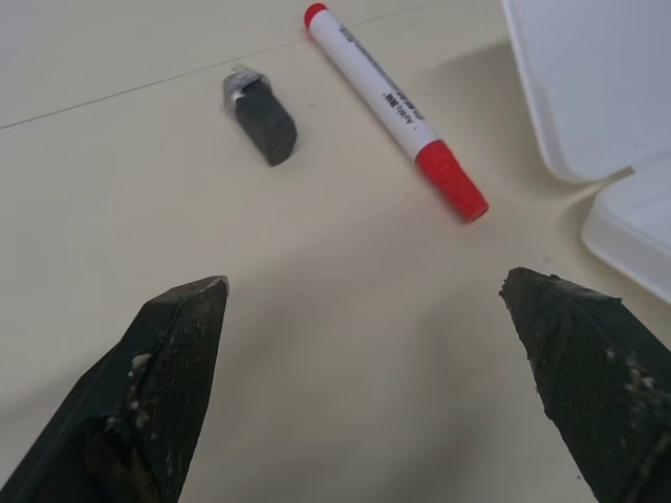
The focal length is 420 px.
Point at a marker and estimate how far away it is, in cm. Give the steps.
Location: (392, 107)
Edges: (382, 122), (408, 100)
Size in the image = √((408 − 382)² + (122 − 100)²) = 34 px
Actual size ≈ 1.3 cm
Distance from the camera = focal length × actual size / size in the image = 420 × 1.3 / 34 = 16.1 cm
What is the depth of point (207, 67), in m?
0.197
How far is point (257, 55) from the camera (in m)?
0.203
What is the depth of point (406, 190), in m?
0.167
